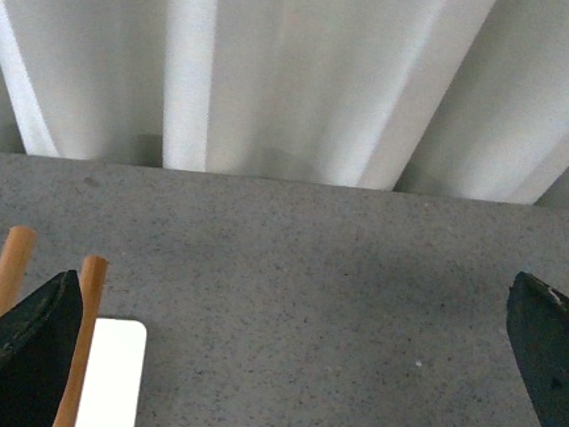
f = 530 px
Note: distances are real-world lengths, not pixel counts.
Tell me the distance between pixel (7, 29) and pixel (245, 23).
About 18.3 cm
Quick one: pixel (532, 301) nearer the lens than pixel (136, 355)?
Yes
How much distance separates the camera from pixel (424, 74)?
About 42.4 cm
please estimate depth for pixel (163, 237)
About 47.8 cm
